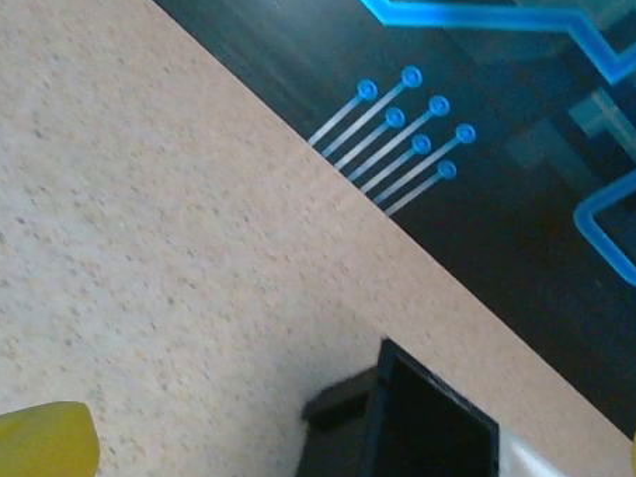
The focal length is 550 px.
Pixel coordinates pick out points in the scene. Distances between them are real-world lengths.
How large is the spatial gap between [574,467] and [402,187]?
36.3cm

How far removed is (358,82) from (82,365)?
1.091 ft

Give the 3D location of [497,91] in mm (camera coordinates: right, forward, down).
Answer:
(159, 470, -129)

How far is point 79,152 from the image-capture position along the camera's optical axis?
375 millimetres

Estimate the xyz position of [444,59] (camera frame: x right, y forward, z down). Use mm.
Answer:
(110, 466, -155)

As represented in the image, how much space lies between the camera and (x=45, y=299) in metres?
0.32

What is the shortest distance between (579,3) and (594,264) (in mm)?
271

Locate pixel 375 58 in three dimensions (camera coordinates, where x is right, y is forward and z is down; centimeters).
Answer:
(5.2, 48.2, -16.1)

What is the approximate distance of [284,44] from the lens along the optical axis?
498 mm

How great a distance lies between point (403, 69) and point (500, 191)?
155mm

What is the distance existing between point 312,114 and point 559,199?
0.26 metres

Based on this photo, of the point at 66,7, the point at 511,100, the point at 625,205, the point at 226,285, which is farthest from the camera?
the point at 625,205

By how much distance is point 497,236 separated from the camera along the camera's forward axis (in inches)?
22.23

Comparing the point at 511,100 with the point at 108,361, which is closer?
the point at 108,361

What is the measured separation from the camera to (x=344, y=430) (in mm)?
344

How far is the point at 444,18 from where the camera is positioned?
1.458 ft

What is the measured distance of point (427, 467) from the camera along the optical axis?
41.0 centimetres

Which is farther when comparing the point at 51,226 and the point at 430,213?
the point at 430,213

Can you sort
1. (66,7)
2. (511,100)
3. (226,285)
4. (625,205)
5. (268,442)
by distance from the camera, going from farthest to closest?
(625,205)
(511,100)
(66,7)
(226,285)
(268,442)

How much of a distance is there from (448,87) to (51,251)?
0.34 m

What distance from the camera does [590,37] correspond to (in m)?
0.42

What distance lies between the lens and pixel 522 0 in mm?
419

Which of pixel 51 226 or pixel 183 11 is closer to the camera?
pixel 51 226
